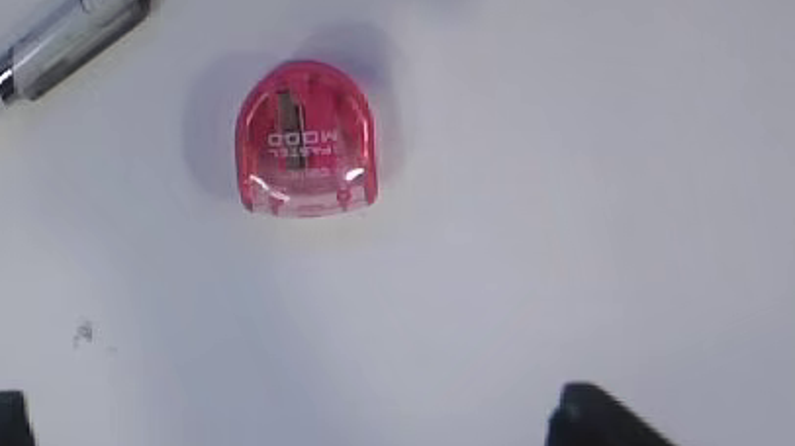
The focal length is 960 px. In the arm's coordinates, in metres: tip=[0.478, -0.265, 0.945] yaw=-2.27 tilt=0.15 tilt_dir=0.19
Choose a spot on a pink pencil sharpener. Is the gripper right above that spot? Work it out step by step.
Pink pencil sharpener: pixel (304, 141)
Going straight down, the gripper lands at: (335, 147)
Gap right in the picture ≈ -0.008 m
Gap up in the picture ≈ 0.001 m
Picture right, in the arm's axes = (cos(yaw), sin(yaw)) = (cos(-2.27), sin(-2.27)) = (-0.644, -0.765)
Picture up, in the arm's axes = (-sin(yaw), cos(yaw)) = (0.765, -0.644)
Move = gap right × picture right + gap up × picture up = -0.008 × (-0.644, -0.765) + 0.001 × (0.765, -0.644) = (0.006, 0.005) m
Goal = tip + move = (0.478, -0.265) + (0.006, 0.005) = (0.484, -0.260) m
Distance to move = √(0.006² + 0.005²) = 0.008 m
Lined up (within 0.02 m)? 0.008 < 0.02, so yes
